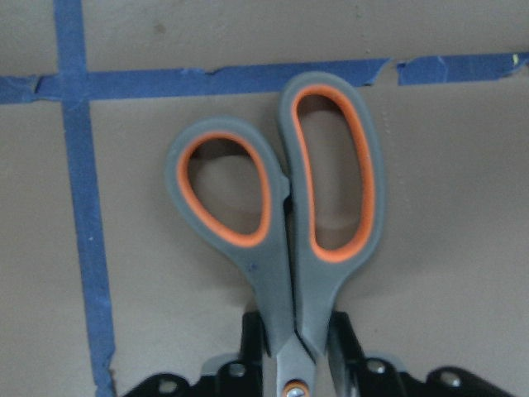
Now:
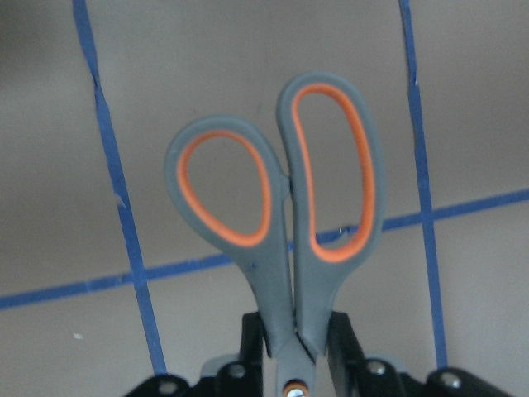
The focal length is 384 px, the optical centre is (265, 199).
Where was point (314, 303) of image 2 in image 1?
moved
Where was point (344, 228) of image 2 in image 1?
[520, 57]
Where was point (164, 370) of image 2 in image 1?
[108, 305]
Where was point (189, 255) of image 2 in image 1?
[188, 61]
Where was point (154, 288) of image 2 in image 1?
[105, 123]
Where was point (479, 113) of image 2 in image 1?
out of view
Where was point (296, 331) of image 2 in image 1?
moved
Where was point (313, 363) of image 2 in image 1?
moved
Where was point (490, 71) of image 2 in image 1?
out of view
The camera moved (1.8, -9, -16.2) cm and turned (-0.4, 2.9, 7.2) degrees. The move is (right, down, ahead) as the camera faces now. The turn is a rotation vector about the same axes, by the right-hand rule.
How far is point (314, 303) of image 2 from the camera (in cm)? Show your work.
In image 1: it moved, so can't triangulate
Depth: about 14.6 cm
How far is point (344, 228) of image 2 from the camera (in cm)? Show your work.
In image 1: (520, 57)
Lens distortion: small
Corrected for the turn = (520, 57) rotated by (0.4, -2.9, -7.2) degrees = (474, 29)
Parallax in y = 29 - 228 = -199 px
Pixels from centre = 29 - 199 = -170 px
Depth = (focal length * move down - pixels from centre * move ahead) / parallax = (384 * (-9) - (-170) * (-16.2)) / (-199) = (-3456 - 2754) / (-199) = -6210 / (-199) = 31.2 cm
